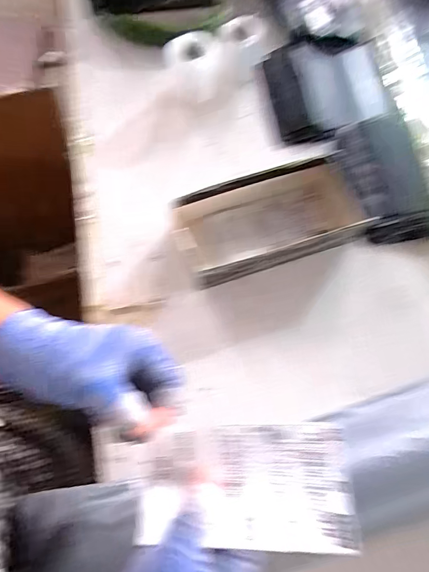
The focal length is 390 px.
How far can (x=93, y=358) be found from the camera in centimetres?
27.1

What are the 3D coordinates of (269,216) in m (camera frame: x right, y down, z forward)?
(0.072, -0.091, 0.509)

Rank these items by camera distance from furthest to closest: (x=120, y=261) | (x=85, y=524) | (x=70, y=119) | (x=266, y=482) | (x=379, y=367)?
(x=70, y=119), (x=120, y=261), (x=379, y=367), (x=85, y=524), (x=266, y=482)

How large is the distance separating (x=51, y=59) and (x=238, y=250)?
5.601 ft

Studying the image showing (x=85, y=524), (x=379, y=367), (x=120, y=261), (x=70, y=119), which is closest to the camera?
(x=85, y=524)

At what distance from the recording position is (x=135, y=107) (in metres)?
0.56

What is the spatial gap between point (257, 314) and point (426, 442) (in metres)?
0.21

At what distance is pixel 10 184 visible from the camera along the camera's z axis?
3.290ft

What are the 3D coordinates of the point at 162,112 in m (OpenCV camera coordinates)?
(-0.075, -0.250, 0.565)

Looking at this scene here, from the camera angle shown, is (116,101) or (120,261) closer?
(120,261)

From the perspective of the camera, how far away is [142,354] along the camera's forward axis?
293 millimetres

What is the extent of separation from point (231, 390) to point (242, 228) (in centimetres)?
20.2

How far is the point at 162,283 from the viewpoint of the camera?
47.3cm

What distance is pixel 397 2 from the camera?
0.65 meters

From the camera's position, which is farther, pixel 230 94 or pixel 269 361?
pixel 230 94

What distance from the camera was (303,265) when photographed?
0.48 meters

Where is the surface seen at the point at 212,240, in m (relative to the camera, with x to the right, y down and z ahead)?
(-0.002, -0.058, 0.495)

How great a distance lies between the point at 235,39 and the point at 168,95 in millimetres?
120

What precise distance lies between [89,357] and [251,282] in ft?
0.81

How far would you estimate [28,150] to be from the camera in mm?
918

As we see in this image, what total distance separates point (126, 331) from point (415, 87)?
0.58 metres

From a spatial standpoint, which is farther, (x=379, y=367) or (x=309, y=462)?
(x=379, y=367)

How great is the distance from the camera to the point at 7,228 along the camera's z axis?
1.13 m
